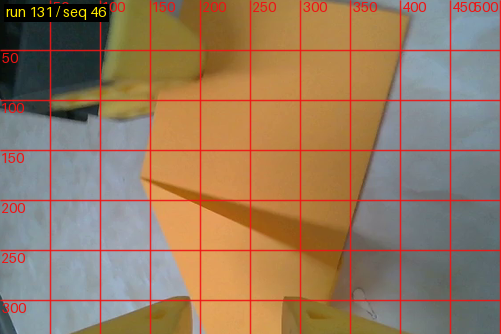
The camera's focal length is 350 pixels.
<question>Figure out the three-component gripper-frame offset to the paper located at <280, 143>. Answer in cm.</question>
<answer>right 1.8; up 2.3; forward 7.0</answer>
